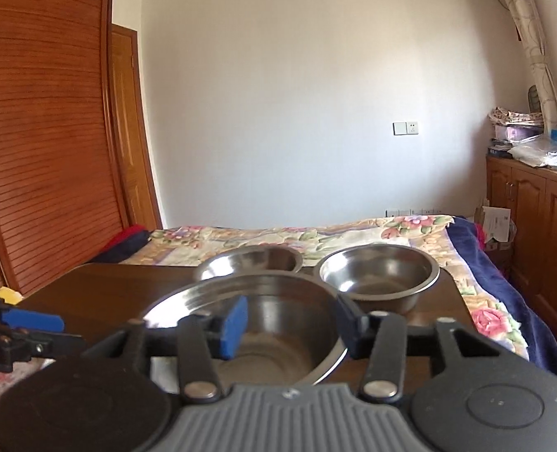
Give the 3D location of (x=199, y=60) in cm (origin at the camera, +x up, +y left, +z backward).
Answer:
(126.3, 61.4, -203.3)

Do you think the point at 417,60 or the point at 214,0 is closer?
the point at 417,60

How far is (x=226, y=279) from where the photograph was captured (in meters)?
0.265

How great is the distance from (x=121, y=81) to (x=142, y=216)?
109.0cm

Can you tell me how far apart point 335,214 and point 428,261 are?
1.857 meters

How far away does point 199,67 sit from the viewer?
6.724 ft

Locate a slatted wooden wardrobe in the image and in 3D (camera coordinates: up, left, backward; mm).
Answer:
(43, 144), at (316, 913, -889)

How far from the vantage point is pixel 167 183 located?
2393 millimetres

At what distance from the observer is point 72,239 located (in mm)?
1042

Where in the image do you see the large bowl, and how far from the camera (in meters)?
(258, 313), 0.269 meters

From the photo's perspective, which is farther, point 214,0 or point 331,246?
point 214,0

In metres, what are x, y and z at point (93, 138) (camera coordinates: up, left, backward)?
(0.395, 0.842, -1.160)

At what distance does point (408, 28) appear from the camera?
1.615 m

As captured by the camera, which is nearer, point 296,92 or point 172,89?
point 296,92

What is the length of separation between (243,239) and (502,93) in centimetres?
198.8

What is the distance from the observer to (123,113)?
201.4cm

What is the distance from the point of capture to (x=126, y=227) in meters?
1.370

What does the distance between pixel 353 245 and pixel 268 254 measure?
0.849 meters

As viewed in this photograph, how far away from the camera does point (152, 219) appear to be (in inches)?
92.92
